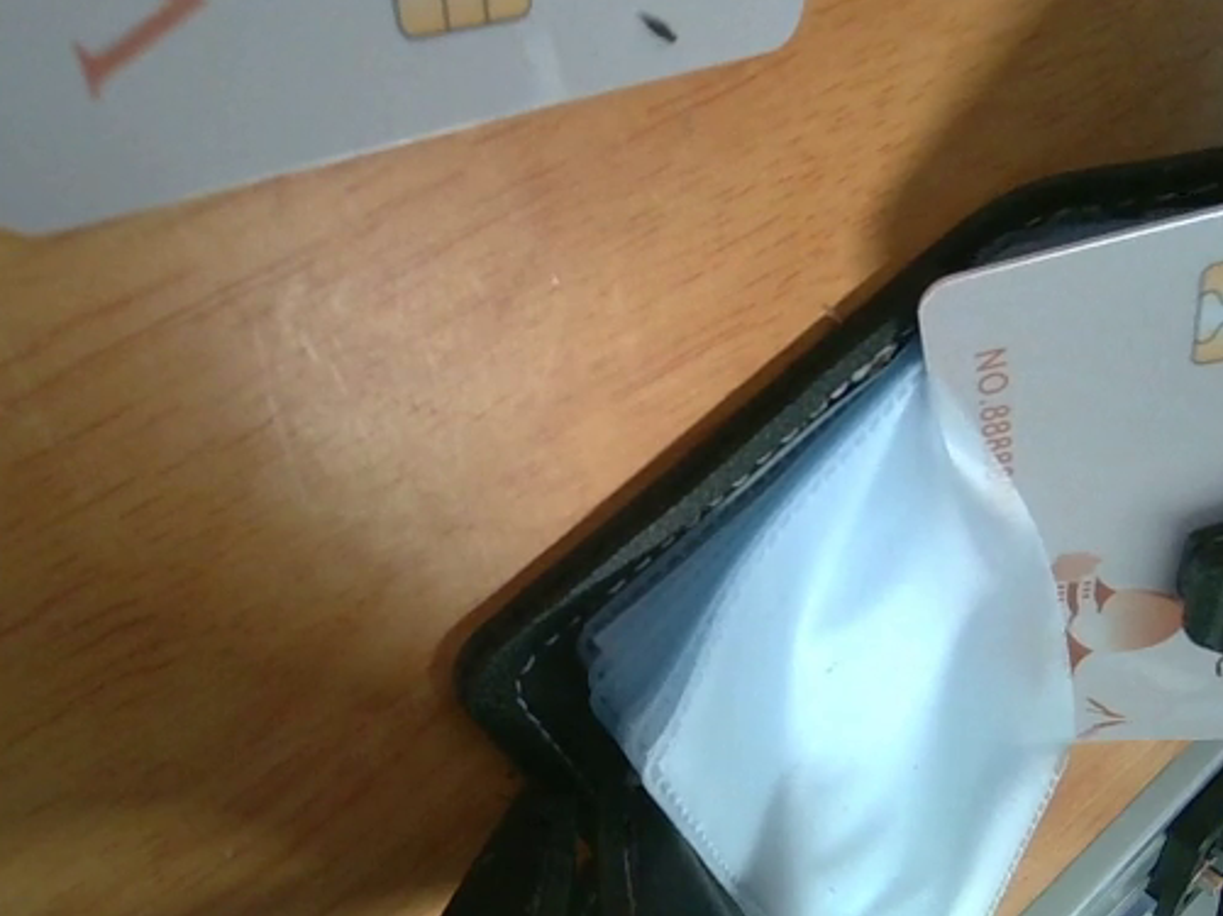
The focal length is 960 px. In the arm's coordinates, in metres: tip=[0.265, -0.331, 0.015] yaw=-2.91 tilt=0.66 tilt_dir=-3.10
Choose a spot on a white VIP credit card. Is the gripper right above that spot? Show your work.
White VIP credit card: at (103, 67)
Going straight down, the gripper lands at: (563, 811)
Error right in the image: about -0.027 m
Error up in the image: about 0.072 m
Image right, in the arm's axes = (cos(yaw), sin(yaw)) = (cos(-2.91), sin(-2.91)) = (-0.973, -0.230)
Image up, in the arm's axes = (-sin(yaw), cos(yaw)) = (0.230, -0.973)
Move = error right * image right + error up * image up = -0.027 * (-0.973, -0.230) + 0.072 * (0.230, -0.973) = (0.043, -0.064) m
New position = tip + move = (0.265, -0.331) + (0.043, -0.064) = (0.308, -0.395) m
Length of the move = sqrt(0.043^2 + (-0.064)^2) = 0.077 m
Lined up (within 0.02 m)? 0.077 >= 0.02, so no
